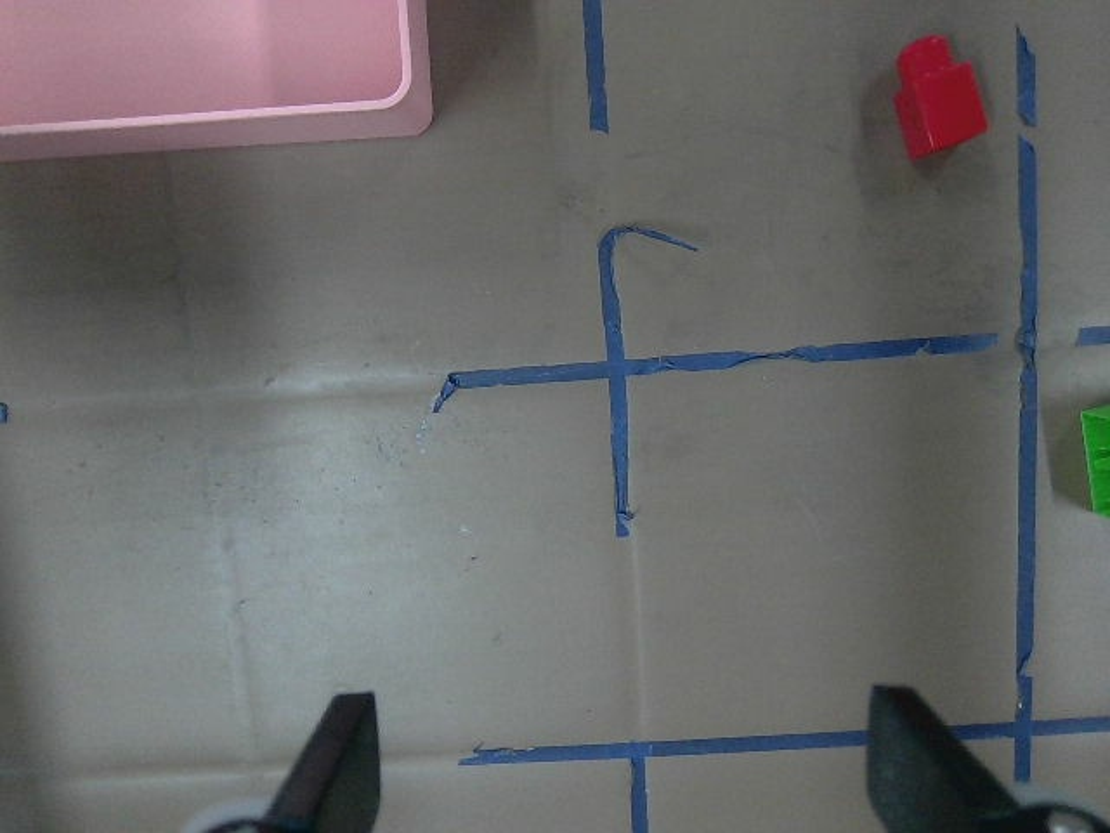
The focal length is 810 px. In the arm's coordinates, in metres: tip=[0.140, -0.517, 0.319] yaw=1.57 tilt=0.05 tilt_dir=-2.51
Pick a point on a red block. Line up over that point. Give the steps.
Red block: pixel (939, 103)
Where the gripper would land: (598, 476)
Gap right in the picture ≈ 0.181 m
Gap up in the picture ≈ 0.197 m
Picture right, in the arm's axes = (cos(yaw), sin(yaw)) = (cos(1.57), sin(1.57)) = (0.001, 1.000)
Picture up, in the arm's axes = (-sin(yaw), cos(yaw)) = (-1.000, 0.001)
Move = gap right · picture right + gap up · picture up = 0.181 · (0.001, 1.000) + 0.197 · (-1.000, 0.001) = (-0.197, 0.181) m
Target = tip + move = (0.140, -0.517) + (-0.197, 0.181) = (-0.057, -0.336) m
Length of the move = √((-0.197)² + 0.181²) = 0.268 m
Lined up before the move (within 0.02 m)? 0.268 ≥ 0.02, so no
